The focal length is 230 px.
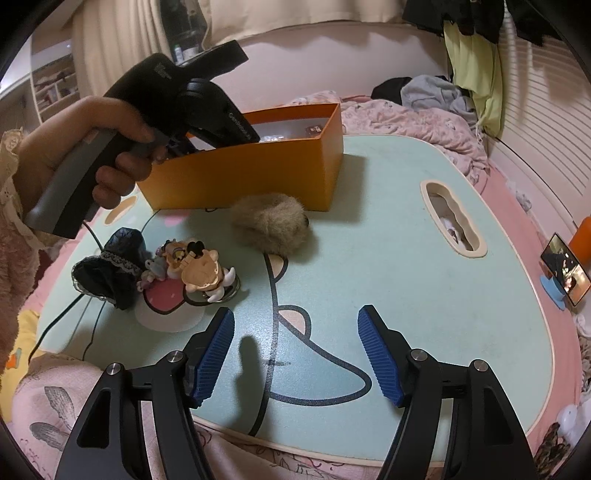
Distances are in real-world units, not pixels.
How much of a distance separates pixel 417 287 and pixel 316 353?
78 mm

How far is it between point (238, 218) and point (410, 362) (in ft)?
0.481

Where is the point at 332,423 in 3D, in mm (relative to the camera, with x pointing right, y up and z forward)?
(20, -89, 89)

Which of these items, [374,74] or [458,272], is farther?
[374,74]

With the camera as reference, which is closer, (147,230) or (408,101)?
(147,230)

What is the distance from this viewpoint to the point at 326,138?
164mm

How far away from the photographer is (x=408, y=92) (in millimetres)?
813

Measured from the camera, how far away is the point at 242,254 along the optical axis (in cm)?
18.5

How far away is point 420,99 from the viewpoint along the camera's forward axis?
78.5 cm

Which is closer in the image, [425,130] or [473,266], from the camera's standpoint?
[473,266]

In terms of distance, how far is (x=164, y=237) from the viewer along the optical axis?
224mm

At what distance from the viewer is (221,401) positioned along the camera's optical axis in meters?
0.105

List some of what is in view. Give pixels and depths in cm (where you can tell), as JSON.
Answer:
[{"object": "stand", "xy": [553, 293]}, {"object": "box", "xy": [259, 174], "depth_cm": 18.2}, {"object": "mint table", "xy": [406, 277], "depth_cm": 14.2}, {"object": "fluffy tan ball", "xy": [272, 222], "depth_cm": 15.8}, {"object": "black cable", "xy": [69, 308]}]

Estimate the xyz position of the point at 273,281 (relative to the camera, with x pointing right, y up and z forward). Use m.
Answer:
(-0.015, -0.024, 0.160)

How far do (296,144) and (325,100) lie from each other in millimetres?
1073

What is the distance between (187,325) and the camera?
145mm

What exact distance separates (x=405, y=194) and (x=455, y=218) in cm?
5.6

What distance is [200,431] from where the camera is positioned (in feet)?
0.293
